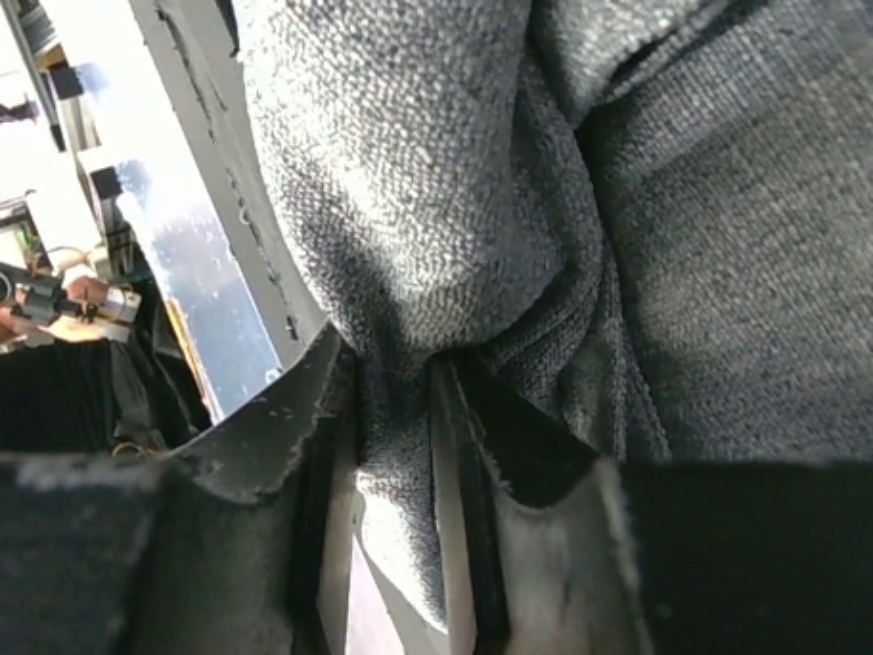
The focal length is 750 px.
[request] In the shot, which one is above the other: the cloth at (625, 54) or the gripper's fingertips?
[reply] the cloth at (625, 54)
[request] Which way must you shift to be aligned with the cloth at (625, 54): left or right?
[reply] right
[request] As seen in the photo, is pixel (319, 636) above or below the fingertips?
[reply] below
